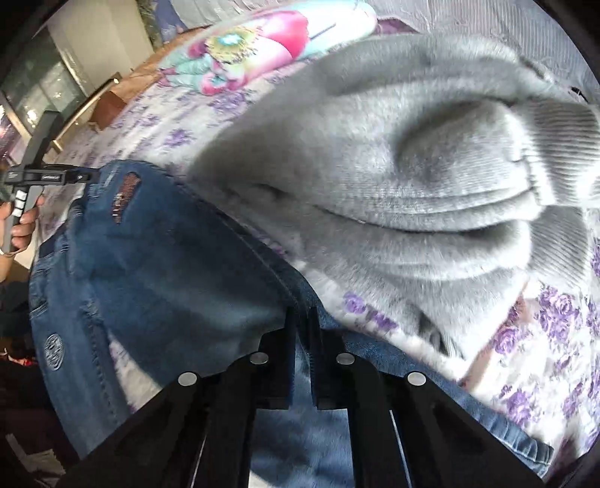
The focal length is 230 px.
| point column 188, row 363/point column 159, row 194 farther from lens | Point column 159, row 194. |
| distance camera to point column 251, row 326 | 14.5 cm. |
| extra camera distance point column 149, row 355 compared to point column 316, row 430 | 3.1 cm. |
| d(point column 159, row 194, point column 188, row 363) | 15.5 cm. |
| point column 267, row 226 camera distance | 16.1 cm. |
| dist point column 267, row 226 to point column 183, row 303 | 8.4 cm. |
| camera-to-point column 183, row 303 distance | 15.1 cm. |
